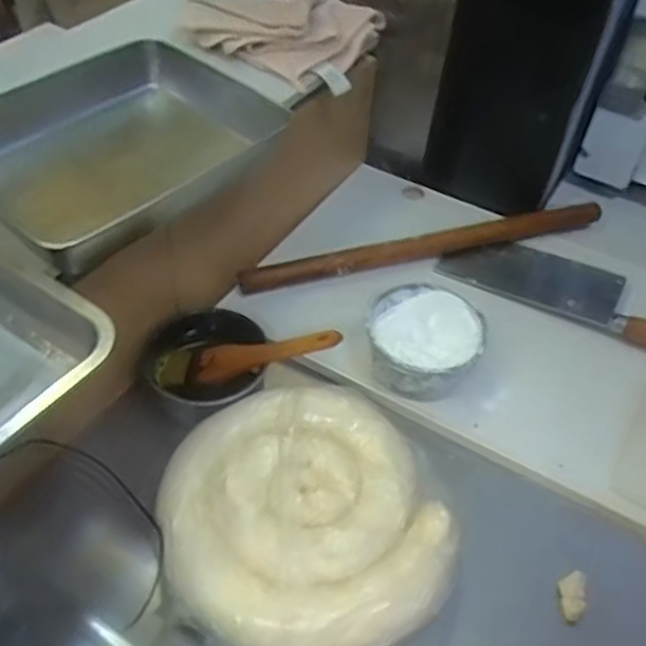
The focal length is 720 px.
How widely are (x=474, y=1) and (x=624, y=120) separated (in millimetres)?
335

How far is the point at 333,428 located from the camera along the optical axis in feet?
2.409

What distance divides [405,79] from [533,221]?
0.285 metres

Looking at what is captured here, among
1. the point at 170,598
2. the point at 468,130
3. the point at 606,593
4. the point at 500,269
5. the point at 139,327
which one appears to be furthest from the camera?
the point at 468,130

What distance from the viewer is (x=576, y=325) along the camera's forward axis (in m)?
0.903

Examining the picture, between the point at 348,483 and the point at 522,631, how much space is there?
21.3 cm

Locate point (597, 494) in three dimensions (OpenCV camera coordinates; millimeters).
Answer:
(284, 177, 751)

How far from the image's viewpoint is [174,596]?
628 millimetres

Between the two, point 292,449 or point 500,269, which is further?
point 500,269

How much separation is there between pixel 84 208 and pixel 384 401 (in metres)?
0.388

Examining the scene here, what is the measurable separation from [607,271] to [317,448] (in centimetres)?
50.0

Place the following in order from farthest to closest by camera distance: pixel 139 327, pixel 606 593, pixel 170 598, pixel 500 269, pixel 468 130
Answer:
pixel 468 130, pixel 500 269, pixel 139 327, pixel 606 593, pixel 170 598

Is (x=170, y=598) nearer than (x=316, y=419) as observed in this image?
Yes

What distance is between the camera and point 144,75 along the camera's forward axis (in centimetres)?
83.3

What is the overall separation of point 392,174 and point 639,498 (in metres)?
0.608

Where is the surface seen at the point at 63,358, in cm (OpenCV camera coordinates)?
(-20.6, 2.9, 57.1)

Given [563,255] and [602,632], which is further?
[563,255]

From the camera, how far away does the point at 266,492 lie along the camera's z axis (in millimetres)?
684

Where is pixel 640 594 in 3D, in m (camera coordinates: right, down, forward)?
(0.301, 0.258, 0.690)

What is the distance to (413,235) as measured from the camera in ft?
3.246

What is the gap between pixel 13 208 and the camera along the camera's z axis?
2.254 feet

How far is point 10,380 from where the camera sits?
0.561 meters

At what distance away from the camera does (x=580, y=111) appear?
3.370 ft
